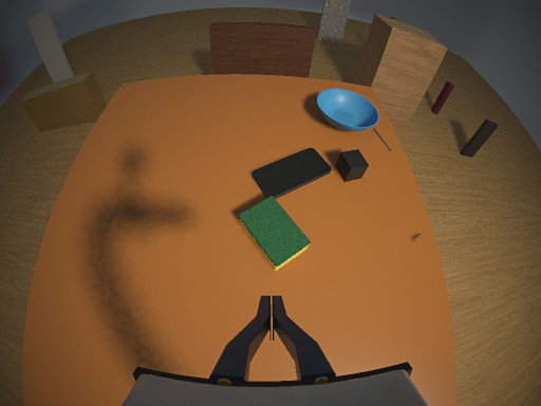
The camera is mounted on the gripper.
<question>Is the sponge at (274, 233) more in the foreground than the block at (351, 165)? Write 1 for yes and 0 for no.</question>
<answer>1</answer>
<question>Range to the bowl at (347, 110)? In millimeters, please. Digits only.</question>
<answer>588</answer>
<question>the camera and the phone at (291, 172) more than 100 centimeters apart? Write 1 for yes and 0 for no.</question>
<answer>0</answer>
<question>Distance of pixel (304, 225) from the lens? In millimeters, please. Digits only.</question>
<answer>413</answer>
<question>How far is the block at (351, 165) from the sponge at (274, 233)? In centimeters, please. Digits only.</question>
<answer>19.9</answer>
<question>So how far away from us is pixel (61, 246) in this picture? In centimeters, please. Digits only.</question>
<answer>34.9</answer>
